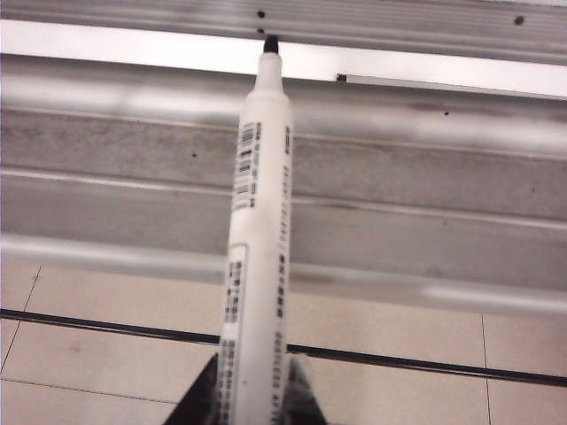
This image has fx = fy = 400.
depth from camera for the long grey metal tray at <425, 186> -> 0.13 m
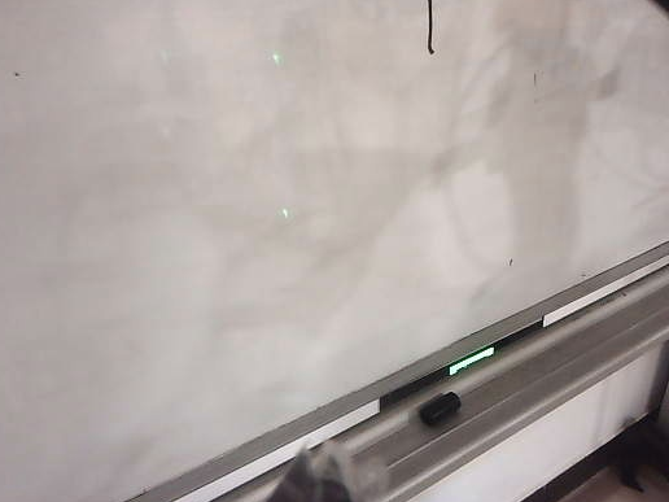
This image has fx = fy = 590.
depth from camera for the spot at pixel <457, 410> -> 0.47 m
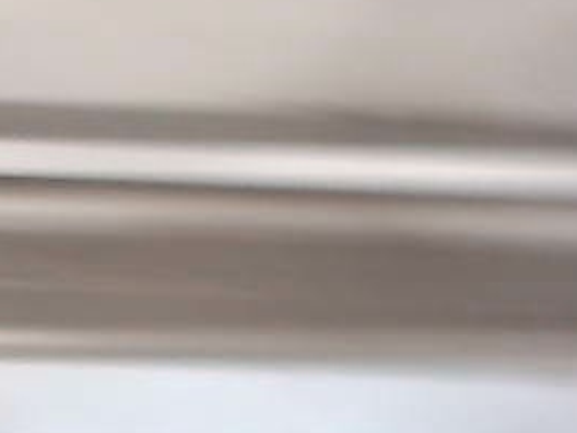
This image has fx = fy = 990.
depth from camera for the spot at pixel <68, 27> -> 0.29 m
